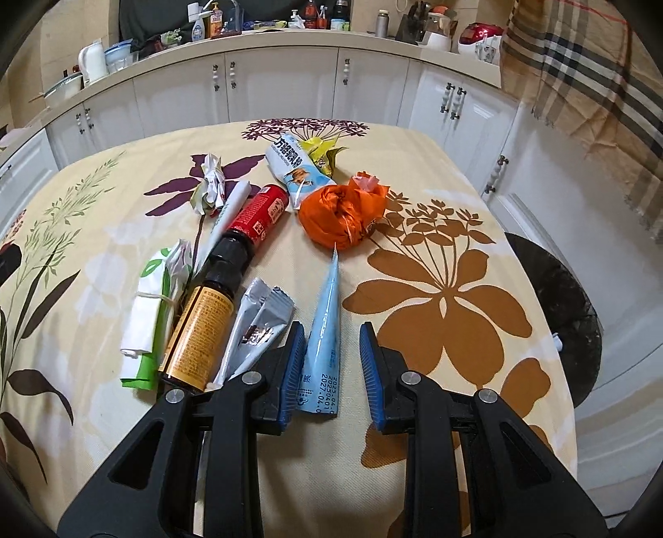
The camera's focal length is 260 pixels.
Which of the point at x=282, y=459 and the point at x=282, y=214 is at the greater distance from the camera? Reply in plain English.
Answer: The point at x=282, y=214 is the more distant one.
What's the distance from my viewpoint to the point at x=394, y=306? Reply in plain English.
Answer: Depth: 14.2 cm.
Is the separation between the point at x=456, y=182 and the camera under 20 cm? True or false?
Answer: False
Pick the farther one: the point at x=436, y=130 or the point at x=235, y=398. Reply in plain English.
Answer: The point at x=436, y=130 is deeper.
Based on this photo, what's the distance between the point at x=282, y=459 and the point at x=436, y=130? Reply in plain English.
Answer: That's roughly 100.5 cm.
Depth reading at the point at x=243, y=135? Reply in plain English.
Answer: About 28.6 cm from the camera.
Kindly provide the distance between the point at x=282, y=214 and the point at x=243, y=135. Reply in plain English.
Answer: approx 18.3 cm
